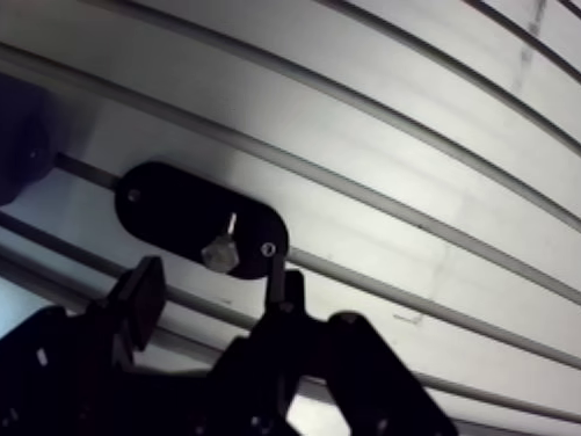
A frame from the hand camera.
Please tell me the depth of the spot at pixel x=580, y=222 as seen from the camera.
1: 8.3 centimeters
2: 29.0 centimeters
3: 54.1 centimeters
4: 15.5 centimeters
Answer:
2
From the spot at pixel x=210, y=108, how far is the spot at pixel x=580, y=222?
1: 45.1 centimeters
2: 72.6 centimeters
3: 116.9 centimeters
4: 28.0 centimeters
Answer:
4
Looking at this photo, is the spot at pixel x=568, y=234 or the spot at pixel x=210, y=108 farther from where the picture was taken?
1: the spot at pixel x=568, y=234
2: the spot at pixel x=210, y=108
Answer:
1
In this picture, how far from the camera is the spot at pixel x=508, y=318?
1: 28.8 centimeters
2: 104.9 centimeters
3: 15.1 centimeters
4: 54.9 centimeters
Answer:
1
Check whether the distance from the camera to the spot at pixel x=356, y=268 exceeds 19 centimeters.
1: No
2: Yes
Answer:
2
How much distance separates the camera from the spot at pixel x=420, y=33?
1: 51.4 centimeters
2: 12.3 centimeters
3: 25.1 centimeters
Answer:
3
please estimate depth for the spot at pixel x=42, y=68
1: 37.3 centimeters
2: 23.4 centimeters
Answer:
2
